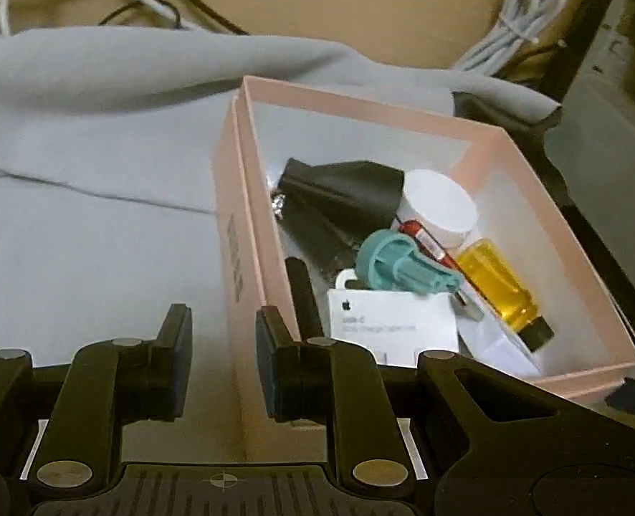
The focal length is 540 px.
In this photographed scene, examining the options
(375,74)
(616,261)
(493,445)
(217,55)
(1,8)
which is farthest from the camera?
(375,74)

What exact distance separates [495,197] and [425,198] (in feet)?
0.265

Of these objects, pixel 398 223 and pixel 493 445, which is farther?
pixel 398 223

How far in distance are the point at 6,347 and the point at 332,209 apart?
180 millimetres

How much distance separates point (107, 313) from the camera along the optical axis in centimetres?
24.1

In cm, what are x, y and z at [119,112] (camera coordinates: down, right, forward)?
(-9.2, -12.6, 32.0)

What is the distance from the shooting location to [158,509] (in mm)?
58

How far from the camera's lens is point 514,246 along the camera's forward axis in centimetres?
35.1

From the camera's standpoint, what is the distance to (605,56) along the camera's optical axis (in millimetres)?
433

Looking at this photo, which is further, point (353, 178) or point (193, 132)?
point (193, 132)

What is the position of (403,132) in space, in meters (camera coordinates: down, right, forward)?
(-0.080, 0.057, 0.342)

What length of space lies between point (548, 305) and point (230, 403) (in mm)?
203

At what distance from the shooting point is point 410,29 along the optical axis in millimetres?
447

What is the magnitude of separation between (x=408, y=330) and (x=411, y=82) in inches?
10.93

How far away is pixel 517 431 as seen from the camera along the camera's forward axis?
73mm

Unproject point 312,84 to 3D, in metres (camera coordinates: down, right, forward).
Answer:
(-0.138, -0.002, 0.416)

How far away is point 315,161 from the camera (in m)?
0.339

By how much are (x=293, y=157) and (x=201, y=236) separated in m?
0.080

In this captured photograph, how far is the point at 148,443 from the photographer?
0.676 ft

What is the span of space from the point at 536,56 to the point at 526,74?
0.021 m

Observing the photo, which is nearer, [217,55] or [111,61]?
[111,61]

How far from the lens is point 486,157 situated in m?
0.373

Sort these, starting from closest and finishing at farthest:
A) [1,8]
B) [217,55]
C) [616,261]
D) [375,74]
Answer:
[1,8] → [217,55] → [616,261] → [375,74]
